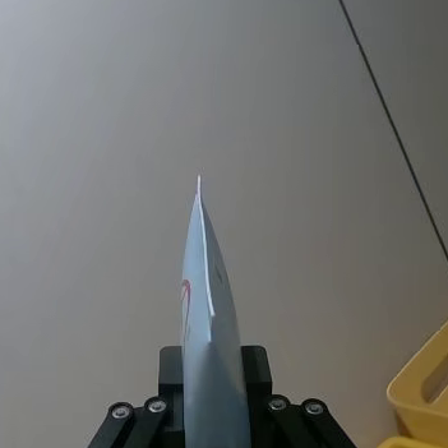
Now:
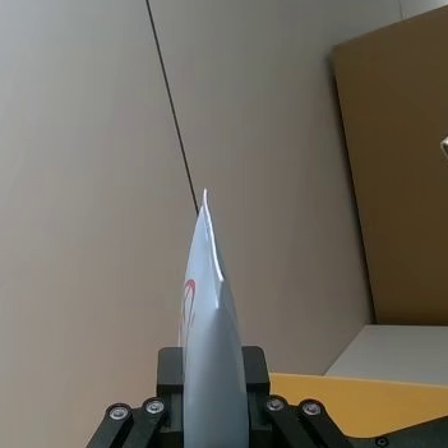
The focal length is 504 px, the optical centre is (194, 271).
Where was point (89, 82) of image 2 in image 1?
[281, 55]
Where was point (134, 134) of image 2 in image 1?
[330, 91]
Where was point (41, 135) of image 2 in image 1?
[250, 118]
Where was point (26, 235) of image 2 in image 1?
[252, 209]
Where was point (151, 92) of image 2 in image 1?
[339, 44]
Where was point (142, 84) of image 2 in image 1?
[329, 39]
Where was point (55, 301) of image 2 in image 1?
[285, 261]
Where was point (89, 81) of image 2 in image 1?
[281, 54]
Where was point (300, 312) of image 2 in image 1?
out of view
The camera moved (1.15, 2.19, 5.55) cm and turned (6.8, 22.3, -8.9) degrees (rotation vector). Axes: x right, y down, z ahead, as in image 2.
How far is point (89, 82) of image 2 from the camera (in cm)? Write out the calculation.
Same point in image 1: (281, 55)
Lens distortion: small
With the camera's turn undone = (281, 55) rotated by (-6.8, -22.3, 8.9) degrees = (110, 124)
Disparity in y = 124 - 82 = 42 px
Pixels from centre = 124 - 271 = -147 px
Depth = (focal length × move down - pixels from centre × move ahead) / disparity = (504 × 2.19 - (-147) × 5.55) / 42 = (1103.76 - (-815.85)) / 42 = 1919.61 / 42 = 45.7 cm
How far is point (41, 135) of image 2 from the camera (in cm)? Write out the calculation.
Same point in image 1: (250, 118)
Lens distortion: small
With the camera's turn undone = (250, 118) rotated by (-6.8, -22.3, 8.9) degrees = (71, 174)
Disparity in y = 174 - 135 = 39 px
Pixels from centre = 174 - 271 = -97 px
Depth = (focal length × move down - pixels from centre × move ahead) / disparity = (504 × 2.19 - (-97) × 5.55) / 39 = (1103.76 - (-538.35)) / 39 = 1642.11 / 39 = 42.1 cm
